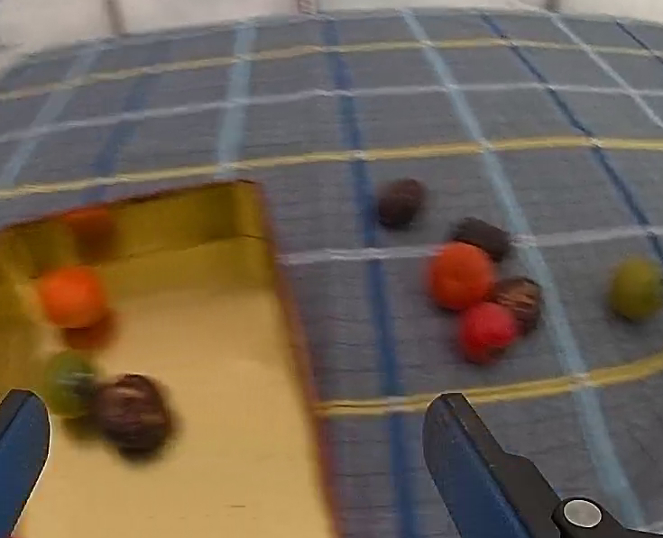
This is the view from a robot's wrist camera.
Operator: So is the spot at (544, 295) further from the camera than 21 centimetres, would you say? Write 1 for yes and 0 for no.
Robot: 1
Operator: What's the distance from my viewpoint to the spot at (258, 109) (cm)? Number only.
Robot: 49.1
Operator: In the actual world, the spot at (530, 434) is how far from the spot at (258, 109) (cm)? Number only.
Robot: 36.7
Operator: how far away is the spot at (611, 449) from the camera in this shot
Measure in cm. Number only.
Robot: 24.7
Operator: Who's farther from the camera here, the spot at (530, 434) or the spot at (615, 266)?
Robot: spot at (615, 266)
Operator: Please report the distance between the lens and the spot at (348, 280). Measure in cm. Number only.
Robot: 33.7
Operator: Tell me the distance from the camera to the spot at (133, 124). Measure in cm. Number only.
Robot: 48.3
